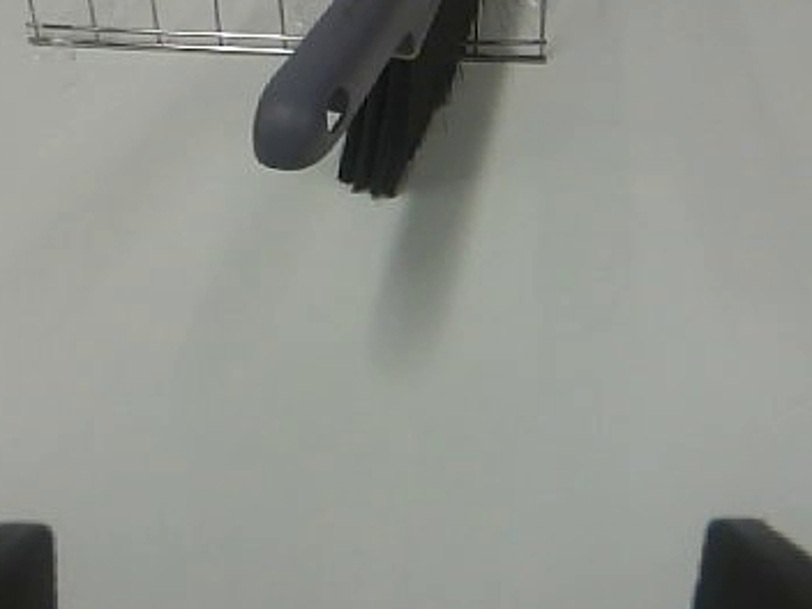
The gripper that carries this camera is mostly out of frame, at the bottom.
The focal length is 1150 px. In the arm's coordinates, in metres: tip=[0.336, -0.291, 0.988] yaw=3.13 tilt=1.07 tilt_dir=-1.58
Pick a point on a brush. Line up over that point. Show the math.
Brush: pixel (386, 5)
Going straight down, the gripper lands: below the picture
Gap right in the picture ~ 0.012 m
Gap up in the picture ~ 0.340 m
Picture right, in the arm's axes = (cos(yaw), sin(yaw)) = (cos(3.13), sin(3.13)) = (-1.000, 0.012)
Picture up, in the arm's axes = (-sin(yaw), cos(yaw)) = (-0.012, -1.000)
Move = gap right * picture right + gap up * picture up = 0.012 * (-1.000, 0.012) + 0.340 * (-0.012, -1.000) = (-0.016, -0.340) m
Goal = tip + move = (0.336, -0.291) + (-0.016, -0.340) = (0.320, -0.631) m
Length of the move = sqrt((-0.016)**2 + (-0.340)**2) = 0.340 m
Lined up before the move (within 0.02 m)? 0.340 >= 0.02, so no
